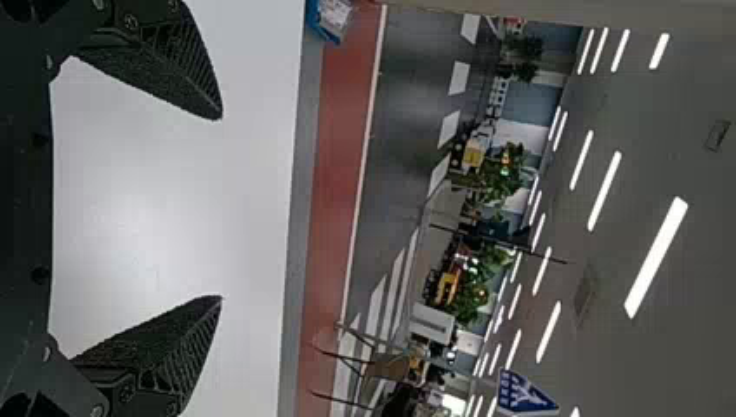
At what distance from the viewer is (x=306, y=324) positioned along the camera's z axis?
114.37 inches

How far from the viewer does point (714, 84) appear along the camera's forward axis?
343.3 centimetres

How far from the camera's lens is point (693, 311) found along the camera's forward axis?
110.85 inches

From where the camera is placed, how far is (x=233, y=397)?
511mm

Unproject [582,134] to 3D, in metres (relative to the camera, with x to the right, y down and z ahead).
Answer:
(4.795, -1.619, 8.364)

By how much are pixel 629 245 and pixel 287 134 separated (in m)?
4.957

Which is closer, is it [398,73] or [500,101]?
[398,73]

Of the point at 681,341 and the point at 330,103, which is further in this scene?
the point at 681,341

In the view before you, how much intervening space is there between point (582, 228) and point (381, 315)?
3.774m

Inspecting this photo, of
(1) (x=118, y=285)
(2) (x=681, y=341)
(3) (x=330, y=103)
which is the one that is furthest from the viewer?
(2) (x=681, y=341)

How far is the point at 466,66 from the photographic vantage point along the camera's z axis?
742.4 cm

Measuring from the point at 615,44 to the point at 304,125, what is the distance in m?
8.130

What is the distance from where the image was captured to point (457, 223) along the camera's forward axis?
851.9 centimetres

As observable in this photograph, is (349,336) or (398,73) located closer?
(398,73)

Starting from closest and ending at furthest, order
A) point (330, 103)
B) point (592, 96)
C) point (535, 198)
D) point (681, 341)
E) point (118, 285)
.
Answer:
point (118, 285)
point (330, 103)
point (681, 341)
point (592, 96)
point (535, 198)

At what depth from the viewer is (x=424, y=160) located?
231.62 inches

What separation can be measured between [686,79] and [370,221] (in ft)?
12.295

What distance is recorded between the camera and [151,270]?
12.80 inches

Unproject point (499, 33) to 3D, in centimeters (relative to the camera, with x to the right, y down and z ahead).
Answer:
(389.7, -515.6, 1113.4)

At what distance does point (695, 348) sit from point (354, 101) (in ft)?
9.984

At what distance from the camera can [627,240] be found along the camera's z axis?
4.404 metres

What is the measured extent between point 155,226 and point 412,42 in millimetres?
3759

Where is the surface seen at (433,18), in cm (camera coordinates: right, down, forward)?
(72.2, -210.1, 416.6)
